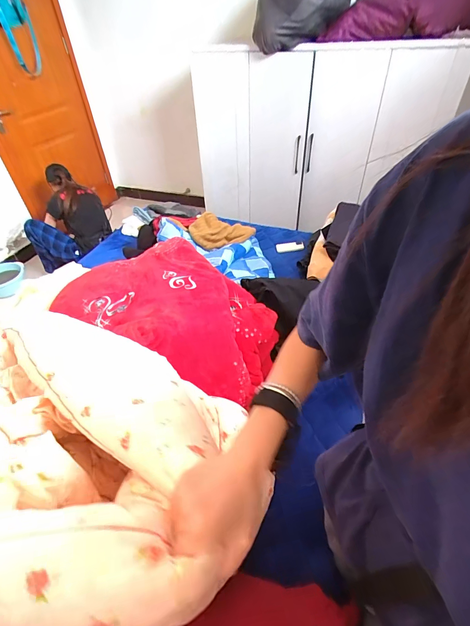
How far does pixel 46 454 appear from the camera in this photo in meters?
0.419

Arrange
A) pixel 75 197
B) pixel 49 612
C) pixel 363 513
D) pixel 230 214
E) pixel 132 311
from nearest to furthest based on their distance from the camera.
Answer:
1. pixel 49 612
2. pixel 363 513
3. pixel 132 311
4. pixel 75 197
5. pixel 230 214

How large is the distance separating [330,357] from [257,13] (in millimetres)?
2550

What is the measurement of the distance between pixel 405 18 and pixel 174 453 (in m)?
2.391

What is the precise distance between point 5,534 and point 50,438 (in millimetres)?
166

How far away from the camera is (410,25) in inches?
67.99

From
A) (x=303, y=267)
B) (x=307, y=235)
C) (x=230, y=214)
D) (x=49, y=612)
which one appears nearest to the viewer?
(x=49, y=612)

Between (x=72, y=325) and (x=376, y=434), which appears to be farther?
(x=72, y=325)

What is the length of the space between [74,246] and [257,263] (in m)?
1.507

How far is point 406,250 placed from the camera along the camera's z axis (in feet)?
0.798

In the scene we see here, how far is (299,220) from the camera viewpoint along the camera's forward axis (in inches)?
93.31

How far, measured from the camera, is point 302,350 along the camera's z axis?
427 millimetres

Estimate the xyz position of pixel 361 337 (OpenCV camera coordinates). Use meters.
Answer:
(0.138, 0.027, 0.347)

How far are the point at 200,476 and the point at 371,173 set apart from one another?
2056 millimetres

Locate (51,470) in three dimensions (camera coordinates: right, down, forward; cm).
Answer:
(-23.6, 20.3, 41.0)

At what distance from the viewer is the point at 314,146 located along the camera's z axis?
2154 mm

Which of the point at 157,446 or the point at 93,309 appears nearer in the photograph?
the point at 157,446

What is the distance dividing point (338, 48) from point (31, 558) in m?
2.400

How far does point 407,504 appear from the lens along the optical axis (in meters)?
0.339

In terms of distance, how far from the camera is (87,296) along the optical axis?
3.918 ft

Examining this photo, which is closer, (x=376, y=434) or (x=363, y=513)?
(x=376, y=434)

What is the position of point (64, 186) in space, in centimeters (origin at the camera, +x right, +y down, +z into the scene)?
(-132.3, -98.0, 246.9)

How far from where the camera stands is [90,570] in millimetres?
257
